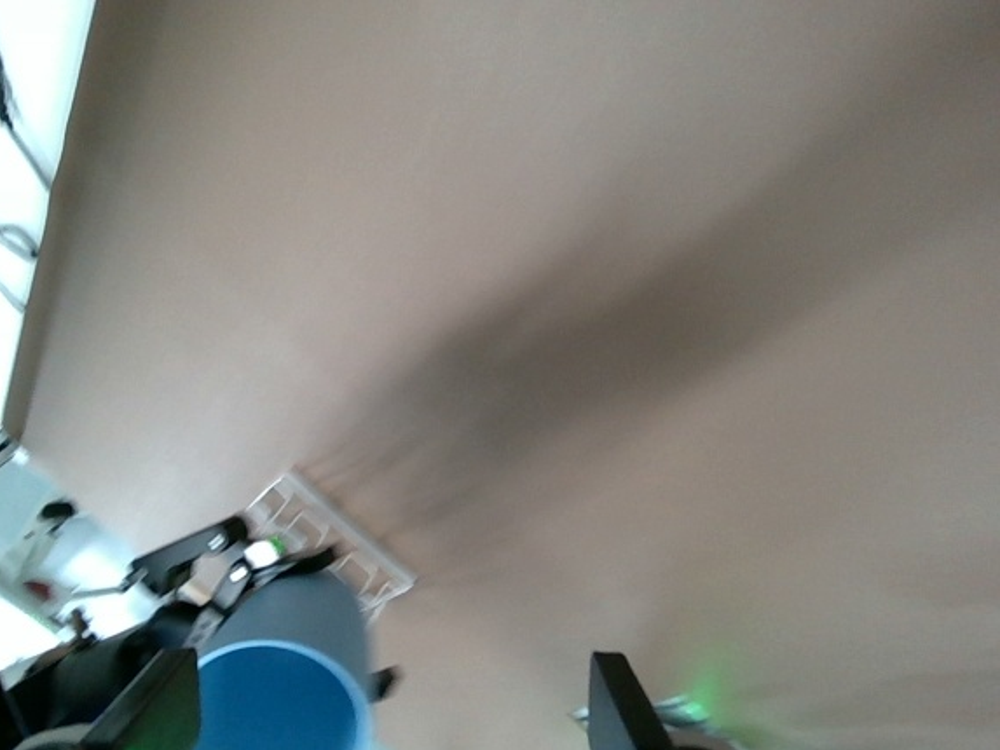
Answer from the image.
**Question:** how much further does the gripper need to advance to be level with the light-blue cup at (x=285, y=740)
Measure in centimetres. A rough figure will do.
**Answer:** 12 centimetres.

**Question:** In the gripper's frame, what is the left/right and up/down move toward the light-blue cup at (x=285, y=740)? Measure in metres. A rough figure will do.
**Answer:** 0.06 metres to the left, then 0.10 metres down.

